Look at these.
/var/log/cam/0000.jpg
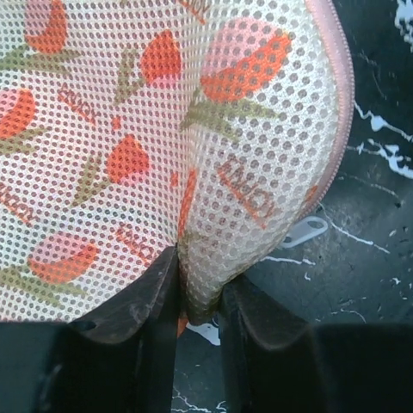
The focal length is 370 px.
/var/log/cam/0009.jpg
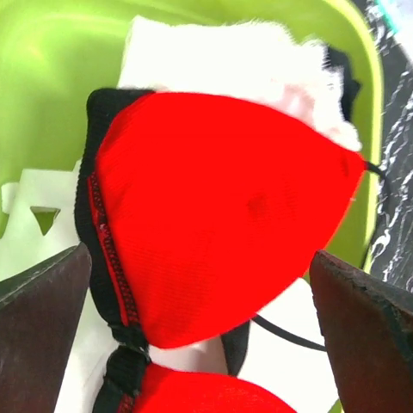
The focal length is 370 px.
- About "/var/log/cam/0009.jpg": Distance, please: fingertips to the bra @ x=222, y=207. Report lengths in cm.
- Distance is 3.1 centimeters.
